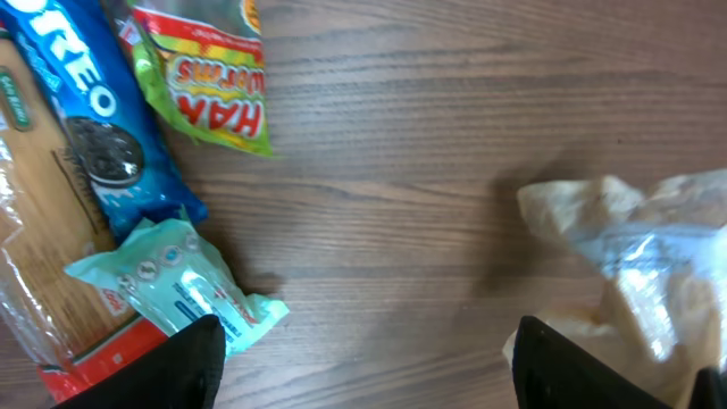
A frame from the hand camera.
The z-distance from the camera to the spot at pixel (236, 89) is 21.9 centimeters.
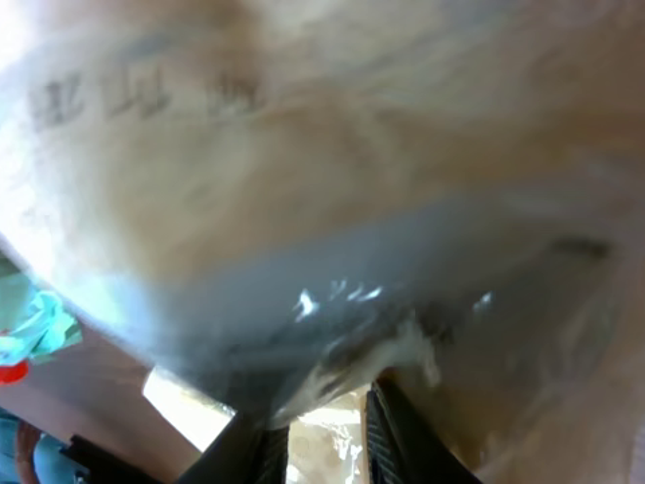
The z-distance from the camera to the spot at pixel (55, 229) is 16.1 centimeters.
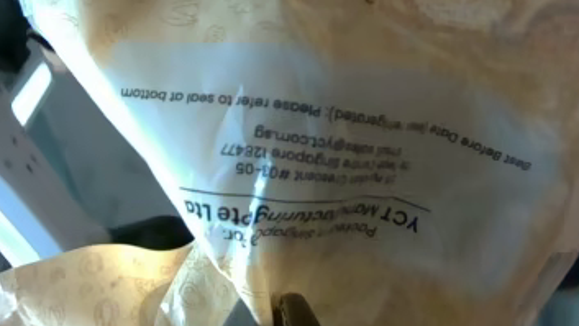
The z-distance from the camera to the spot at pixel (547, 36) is 14.2 centimeters.
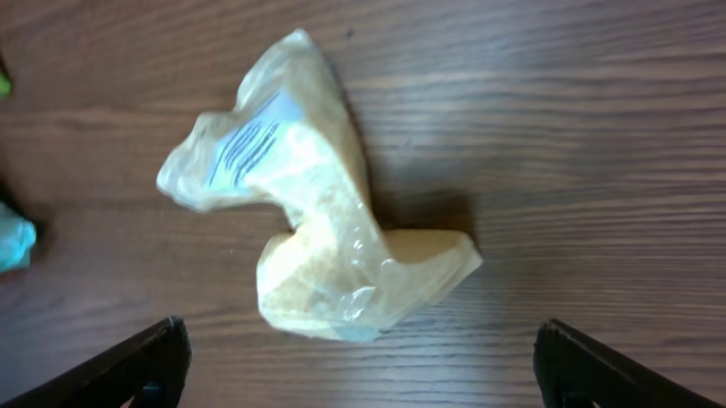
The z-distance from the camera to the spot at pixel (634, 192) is 21.1 centimeters.
